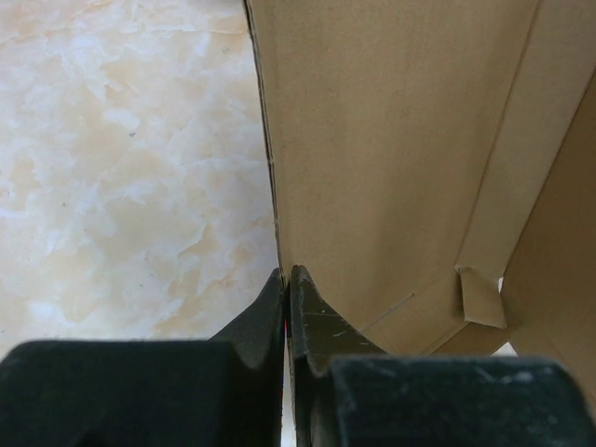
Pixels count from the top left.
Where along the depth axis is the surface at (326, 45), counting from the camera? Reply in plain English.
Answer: 111 mm, roughly.
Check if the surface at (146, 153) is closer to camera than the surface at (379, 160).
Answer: no
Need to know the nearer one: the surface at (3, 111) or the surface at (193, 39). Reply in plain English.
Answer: The surface at (3, 111) is nearer.
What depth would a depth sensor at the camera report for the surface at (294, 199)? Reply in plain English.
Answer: It's roughly 135 mm from the lens.
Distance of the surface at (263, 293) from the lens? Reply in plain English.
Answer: Close to 115 mm.
